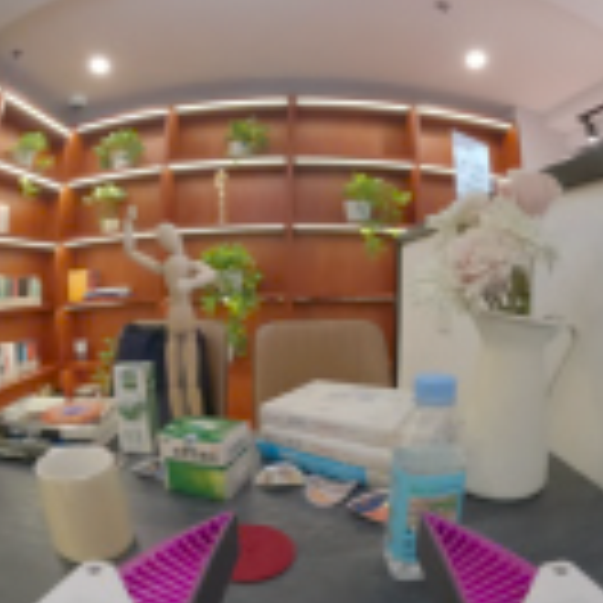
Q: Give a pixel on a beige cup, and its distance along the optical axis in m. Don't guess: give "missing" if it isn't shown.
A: (89, 504), 0.28 m
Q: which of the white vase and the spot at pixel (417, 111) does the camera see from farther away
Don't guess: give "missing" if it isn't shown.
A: the spot at pixel (417, 111)
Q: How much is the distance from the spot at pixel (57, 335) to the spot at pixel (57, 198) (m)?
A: 1.00 m
